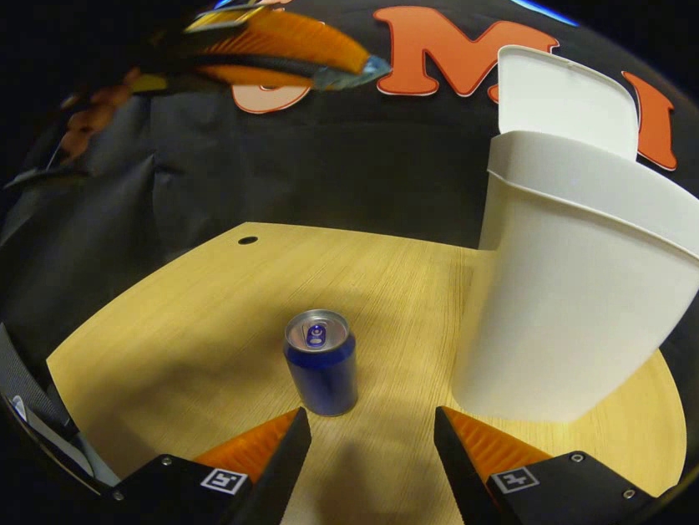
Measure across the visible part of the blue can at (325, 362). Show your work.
Real span ≈ 5.5 cm
Edge pixels: (288, 364), (354, 361)
Span in pixels = √((354 − 288)² + (364 − 361)²) = 66 px
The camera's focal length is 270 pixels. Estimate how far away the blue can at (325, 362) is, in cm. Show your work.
Depth = focal length × real span ÷ span in pixels = 270 × 5.5 ÷ 66 = 22.5 cm
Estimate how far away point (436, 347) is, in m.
0.345
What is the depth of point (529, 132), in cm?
9.5
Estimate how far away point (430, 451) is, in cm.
22.1
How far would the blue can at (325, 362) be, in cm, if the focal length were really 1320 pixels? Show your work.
Depth = focal length × real span ÷ span in pixels = 1320 × 5.5 ÷ 66 = 110.0 cm
